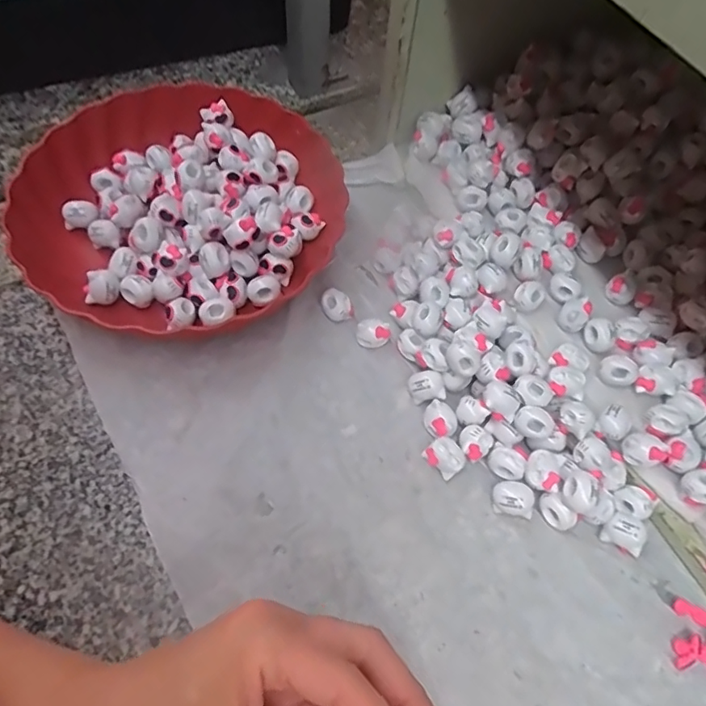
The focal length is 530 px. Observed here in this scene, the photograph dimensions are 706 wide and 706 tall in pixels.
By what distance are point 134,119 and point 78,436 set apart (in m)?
0.28

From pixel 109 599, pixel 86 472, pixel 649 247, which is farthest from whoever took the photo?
pixel 649 247

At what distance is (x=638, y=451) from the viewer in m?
0.35

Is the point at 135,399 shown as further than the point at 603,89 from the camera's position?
No

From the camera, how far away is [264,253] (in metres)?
0.42

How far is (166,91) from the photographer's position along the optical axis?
46.5cm

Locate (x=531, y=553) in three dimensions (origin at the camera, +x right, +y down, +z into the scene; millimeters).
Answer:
(116, 130, 346)

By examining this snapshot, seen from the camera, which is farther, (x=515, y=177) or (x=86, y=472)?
(x=515, y=177)

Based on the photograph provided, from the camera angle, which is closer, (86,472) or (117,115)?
(86,472)

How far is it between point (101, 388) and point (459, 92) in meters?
0.38

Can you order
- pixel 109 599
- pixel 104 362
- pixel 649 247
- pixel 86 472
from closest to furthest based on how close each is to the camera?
pixel 109 599, pixel 86 472, pixel 104 362, pixel 649 247

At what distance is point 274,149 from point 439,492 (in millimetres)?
312

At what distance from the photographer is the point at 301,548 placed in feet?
1.11

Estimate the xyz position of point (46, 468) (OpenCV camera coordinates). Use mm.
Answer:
(-202, 76, 352)

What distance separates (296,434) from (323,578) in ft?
0.31

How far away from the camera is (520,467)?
356 millimetres

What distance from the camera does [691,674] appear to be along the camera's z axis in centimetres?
32.0

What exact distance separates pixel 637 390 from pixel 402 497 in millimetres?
185

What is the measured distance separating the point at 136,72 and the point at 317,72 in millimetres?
181

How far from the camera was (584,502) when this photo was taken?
1.089ft

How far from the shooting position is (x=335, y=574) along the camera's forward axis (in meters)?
0.33

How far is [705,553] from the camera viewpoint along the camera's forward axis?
34.0 centimetres

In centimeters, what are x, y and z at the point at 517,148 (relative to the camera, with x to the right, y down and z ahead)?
(13.6, -17.0, 44.2)
